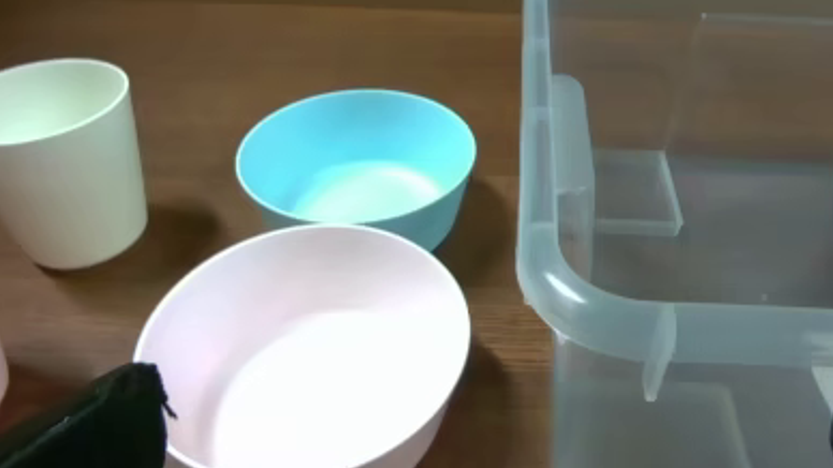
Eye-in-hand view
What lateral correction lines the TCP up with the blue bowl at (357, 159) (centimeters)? 9 to the left
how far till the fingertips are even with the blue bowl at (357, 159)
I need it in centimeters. 30
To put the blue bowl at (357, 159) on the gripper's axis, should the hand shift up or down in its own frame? down
